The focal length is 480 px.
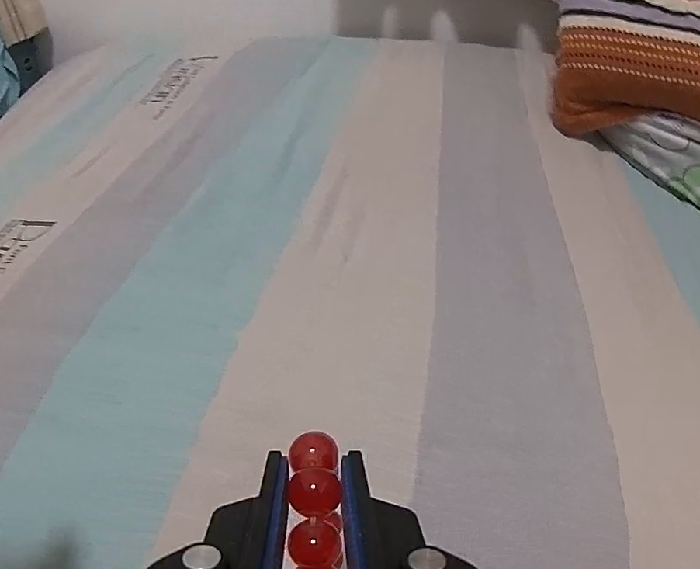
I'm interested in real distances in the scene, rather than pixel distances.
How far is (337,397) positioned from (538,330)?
0.605ft

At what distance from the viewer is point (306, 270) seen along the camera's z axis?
444mm

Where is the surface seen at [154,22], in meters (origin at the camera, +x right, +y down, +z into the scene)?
(-0.478, -0.688, 1.019)

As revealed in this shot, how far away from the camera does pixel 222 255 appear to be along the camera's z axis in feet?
1.52

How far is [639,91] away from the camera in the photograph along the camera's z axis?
1.863ft

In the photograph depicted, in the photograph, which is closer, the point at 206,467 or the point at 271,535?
the point at 271,535

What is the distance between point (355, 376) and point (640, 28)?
0.65 m

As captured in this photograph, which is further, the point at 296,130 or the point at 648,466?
the point at 296,130

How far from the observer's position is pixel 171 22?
3.337 feet

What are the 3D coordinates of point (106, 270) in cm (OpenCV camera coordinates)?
(-25.1, -2.0, 45.1)

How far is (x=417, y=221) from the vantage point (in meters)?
0.51

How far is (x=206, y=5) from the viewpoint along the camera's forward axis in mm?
989

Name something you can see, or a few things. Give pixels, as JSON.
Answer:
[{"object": "red bead bracelet", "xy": [316, 536]}]

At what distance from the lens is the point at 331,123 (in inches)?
27.58

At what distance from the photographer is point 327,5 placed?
98.2cm

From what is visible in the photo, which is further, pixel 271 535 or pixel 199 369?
pixel 199 369

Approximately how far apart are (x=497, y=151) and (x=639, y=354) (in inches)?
14.79

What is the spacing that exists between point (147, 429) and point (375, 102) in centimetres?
63.2
